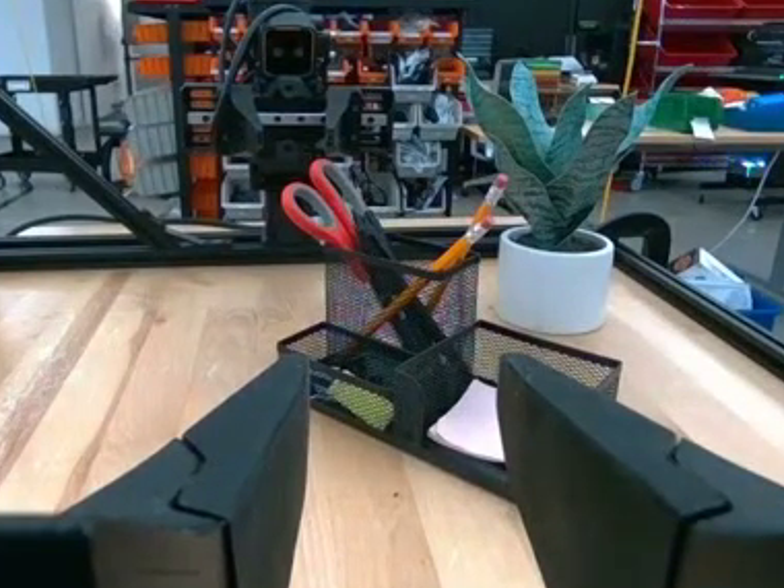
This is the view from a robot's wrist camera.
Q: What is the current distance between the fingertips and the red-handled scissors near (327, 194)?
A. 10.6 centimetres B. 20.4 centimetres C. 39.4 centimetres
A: C. 39.4 centimetres
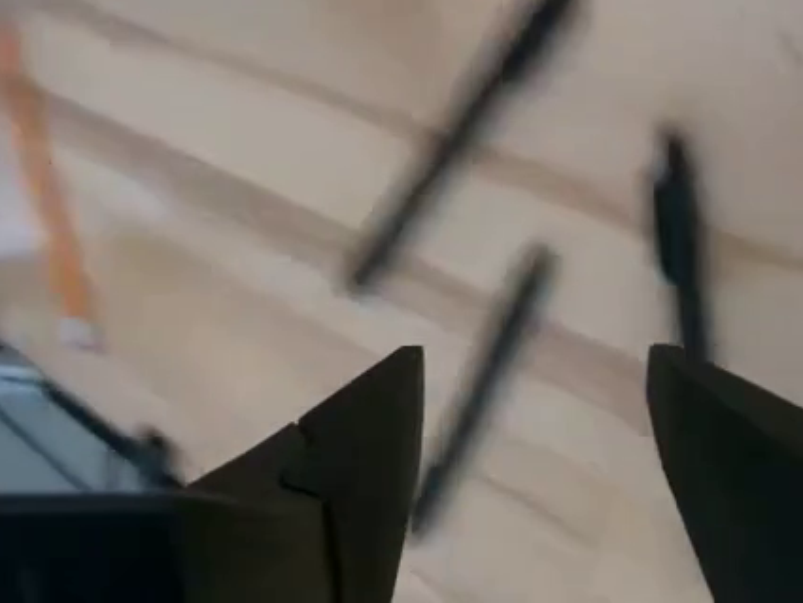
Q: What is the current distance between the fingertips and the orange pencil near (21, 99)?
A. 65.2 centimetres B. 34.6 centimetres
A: B. 34.6 centimetres
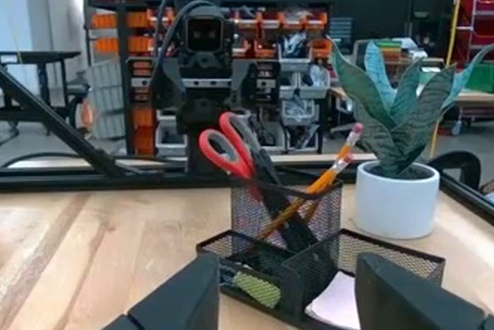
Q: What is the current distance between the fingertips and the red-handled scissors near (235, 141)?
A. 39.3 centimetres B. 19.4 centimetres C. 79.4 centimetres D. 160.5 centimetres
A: A. 39.3 centimetres
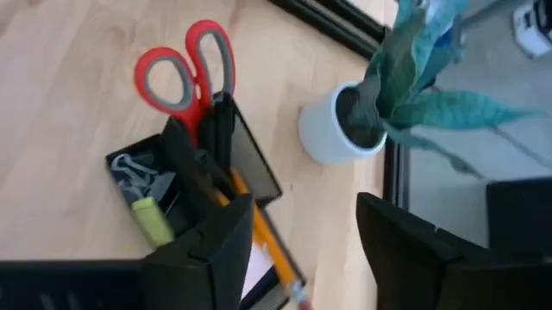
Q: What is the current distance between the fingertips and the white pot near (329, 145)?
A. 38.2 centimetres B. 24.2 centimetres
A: B. 24.2 centimetres
